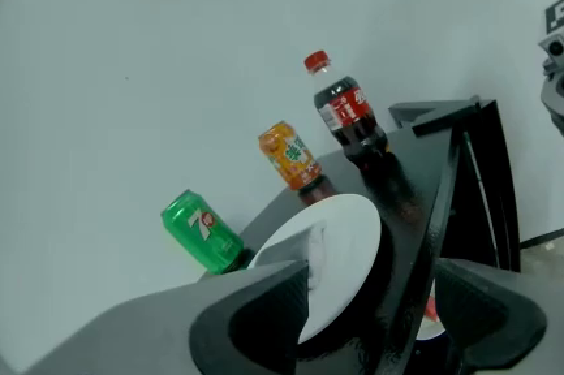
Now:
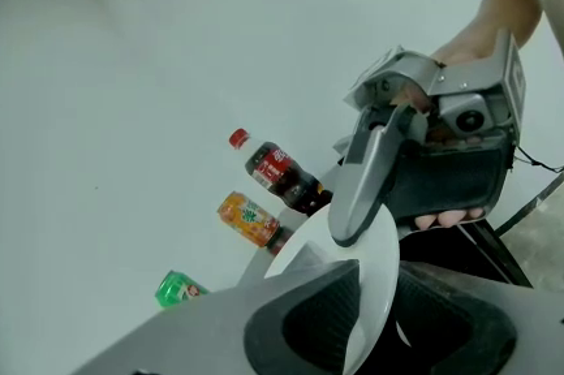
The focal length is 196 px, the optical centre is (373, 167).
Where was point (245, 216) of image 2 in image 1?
[289, 152]
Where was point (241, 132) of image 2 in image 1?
[321, 55]
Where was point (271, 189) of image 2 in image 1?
[335, 132]
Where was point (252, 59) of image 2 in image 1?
out of view
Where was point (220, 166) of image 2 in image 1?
[265, 93]
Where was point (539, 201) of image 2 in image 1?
[558, 235]
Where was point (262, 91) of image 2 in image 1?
[331, 28]
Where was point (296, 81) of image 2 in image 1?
[371, 28]
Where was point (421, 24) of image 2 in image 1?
[519, 15]
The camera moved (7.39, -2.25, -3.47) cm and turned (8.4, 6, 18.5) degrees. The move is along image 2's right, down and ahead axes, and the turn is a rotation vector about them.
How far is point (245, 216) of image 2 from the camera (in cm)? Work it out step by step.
Match in image 1: (289, 152)
Lens distortion: too large to triangulate
Depth by eye ≈ 31.4 cm
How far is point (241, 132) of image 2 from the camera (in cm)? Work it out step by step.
Match in image 1: (321, 55)
Lens distortion: too large to triangulate
Depth by eye ≈ 25.7 cm
